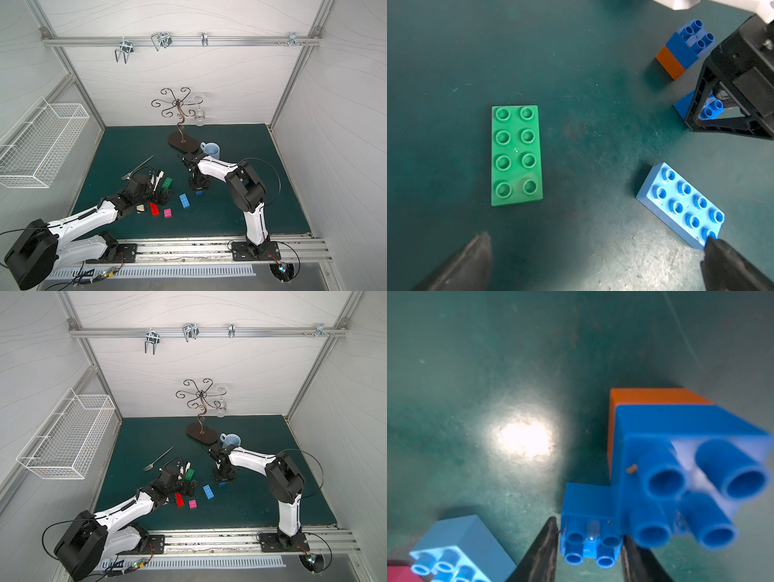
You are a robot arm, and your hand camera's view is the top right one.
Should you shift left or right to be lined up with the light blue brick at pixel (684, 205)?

right

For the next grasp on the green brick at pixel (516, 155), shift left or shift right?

left

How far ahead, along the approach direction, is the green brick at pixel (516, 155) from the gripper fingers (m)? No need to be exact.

0.07m

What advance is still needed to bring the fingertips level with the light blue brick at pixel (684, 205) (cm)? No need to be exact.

7cm

